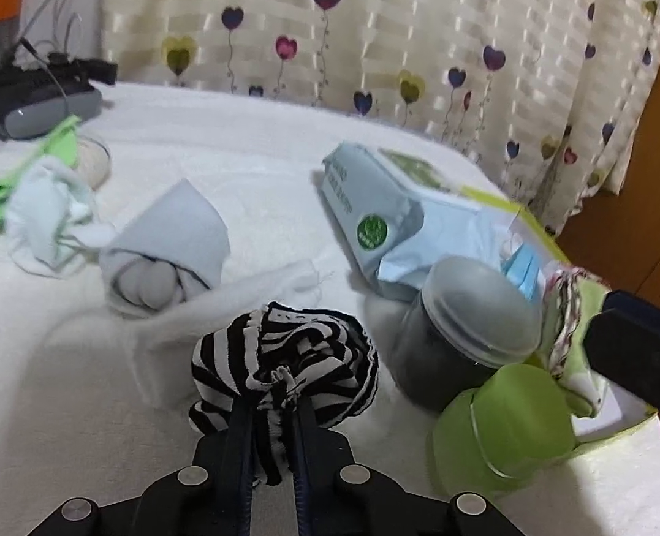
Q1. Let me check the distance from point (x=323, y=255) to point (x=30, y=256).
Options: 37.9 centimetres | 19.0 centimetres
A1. 19.0 centimetres

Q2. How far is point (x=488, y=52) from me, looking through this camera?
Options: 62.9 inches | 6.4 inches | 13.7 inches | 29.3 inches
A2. 29.3 inches

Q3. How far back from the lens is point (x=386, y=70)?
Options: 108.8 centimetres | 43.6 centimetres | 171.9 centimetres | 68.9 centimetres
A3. 68.9 centimetres

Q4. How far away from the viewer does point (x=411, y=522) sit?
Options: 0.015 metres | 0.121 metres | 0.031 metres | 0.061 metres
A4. 0.061 metres

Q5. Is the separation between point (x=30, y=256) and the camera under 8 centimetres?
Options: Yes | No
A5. No

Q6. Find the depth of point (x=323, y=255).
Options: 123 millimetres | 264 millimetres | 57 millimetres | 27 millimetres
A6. 264 millimetres

